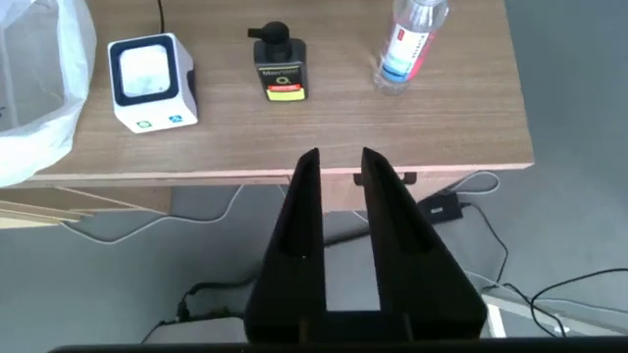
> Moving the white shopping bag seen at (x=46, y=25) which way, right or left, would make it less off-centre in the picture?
Right
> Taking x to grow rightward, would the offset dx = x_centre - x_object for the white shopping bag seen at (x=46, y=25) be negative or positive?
Positive
